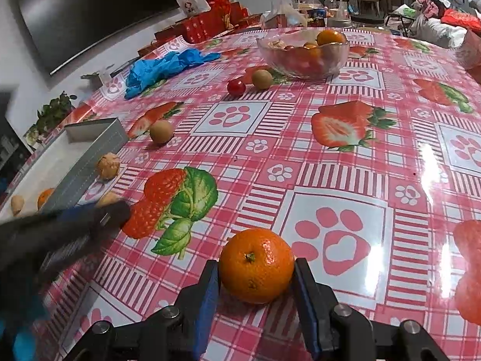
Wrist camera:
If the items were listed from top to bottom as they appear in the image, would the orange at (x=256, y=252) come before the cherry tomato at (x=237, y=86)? no
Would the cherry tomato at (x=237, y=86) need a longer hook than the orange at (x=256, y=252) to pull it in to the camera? yes
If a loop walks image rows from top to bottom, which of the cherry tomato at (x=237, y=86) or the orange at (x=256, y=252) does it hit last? the orange
